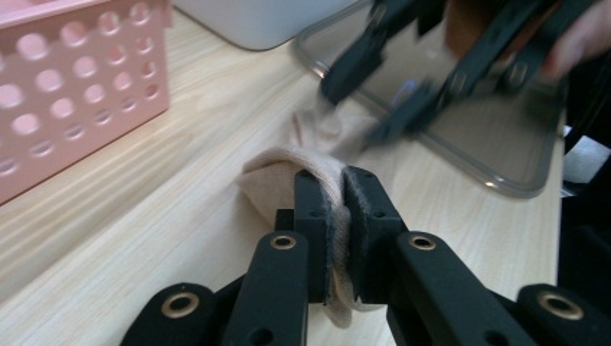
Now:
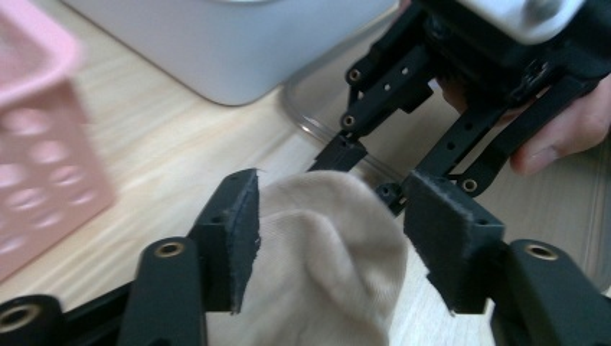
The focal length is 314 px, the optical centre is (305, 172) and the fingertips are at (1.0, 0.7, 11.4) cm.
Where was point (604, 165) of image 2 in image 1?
[552, 113]
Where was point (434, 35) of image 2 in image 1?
out of view
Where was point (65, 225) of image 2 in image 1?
[138, 118]
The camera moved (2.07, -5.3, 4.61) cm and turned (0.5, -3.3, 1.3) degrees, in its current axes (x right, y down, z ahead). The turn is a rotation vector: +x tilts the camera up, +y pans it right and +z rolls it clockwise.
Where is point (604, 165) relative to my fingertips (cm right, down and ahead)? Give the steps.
In image 1: (552, 113)
Lens distortion: small
Without the rotation = (552, 113) rotated by (-0.5, 3.3, -1.3) degrees = (581, 107)
Parallax in y = 107 - 165 = -58 px
Pixels from centre = 107 - 172 = -65 px
Depth = (focal length * move down - pixels from centre * move ahead) / parallax = (314 * (-5.3) - (-65) * 4.61) / (-58) = (-1664.2 - (-299.65)) / (-58) = -1364.55 / (-58) = 23.5 cm
Right of the camera: about 22.6 cm
Down from the camera: about -0.6 cm
From the fingertips = (right, down, depth) - fingertips = (22.6, -0.6, 23.5) - (1.0, 0.7, 11.4) = (21.6, -1.3, 12.1) cm
If I closed now, would that point be between the fingertips? no
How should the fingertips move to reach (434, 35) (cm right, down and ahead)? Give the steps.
In image 1: out of view, so can't triangulate
Estimated depth: about 13.0 cm
Right of the camera = (x - centre x) * depth / focal length = (434 - 305) * 13.0 / 314 = 5.3 cm
Down from the camera = (y - centre y) * depth / focal length = (35 - 172) * 13.0 / 314 = -5.7 cm
From the fingertips = (right, down, depth) - fingertips = (5.3, -5.7, 13.0) - (1.0, 0.7, 11.4) = (4.3, -6.4, 1.6) cm
If I closed now, would that point be between the fingertips? no
